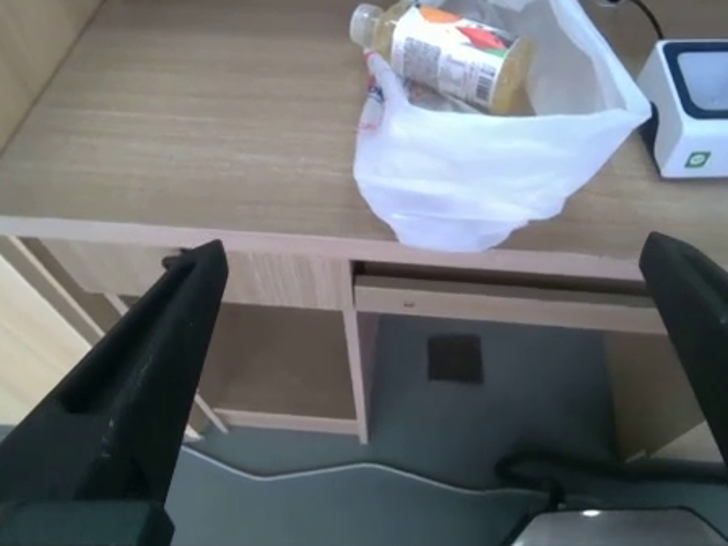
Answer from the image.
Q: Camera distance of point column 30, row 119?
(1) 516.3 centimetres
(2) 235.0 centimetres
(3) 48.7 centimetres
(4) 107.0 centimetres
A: (3)
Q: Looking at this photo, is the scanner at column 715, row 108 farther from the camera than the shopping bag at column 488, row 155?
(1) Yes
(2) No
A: (1)
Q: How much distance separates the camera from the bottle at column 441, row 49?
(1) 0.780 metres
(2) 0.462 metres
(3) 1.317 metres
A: (2)
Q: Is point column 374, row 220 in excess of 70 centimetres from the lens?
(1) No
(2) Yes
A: (1)
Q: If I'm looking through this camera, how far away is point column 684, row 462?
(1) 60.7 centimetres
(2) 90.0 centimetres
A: (2)
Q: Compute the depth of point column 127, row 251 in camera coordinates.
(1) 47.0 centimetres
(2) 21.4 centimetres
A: (1)
